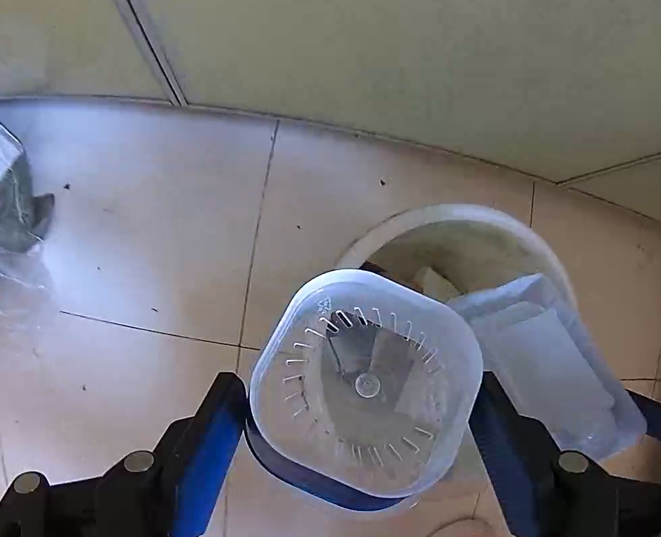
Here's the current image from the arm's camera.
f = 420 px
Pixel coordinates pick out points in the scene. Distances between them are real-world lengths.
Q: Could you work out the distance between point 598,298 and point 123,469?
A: 487 mm.
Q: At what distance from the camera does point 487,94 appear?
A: 249 mm.
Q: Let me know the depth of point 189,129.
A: 342 mm.
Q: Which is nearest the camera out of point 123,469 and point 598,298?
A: Point 123,469.
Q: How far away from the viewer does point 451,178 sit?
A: 382 mm.
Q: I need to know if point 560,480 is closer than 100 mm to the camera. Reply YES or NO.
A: YES.
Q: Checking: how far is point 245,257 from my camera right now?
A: 351 mm.
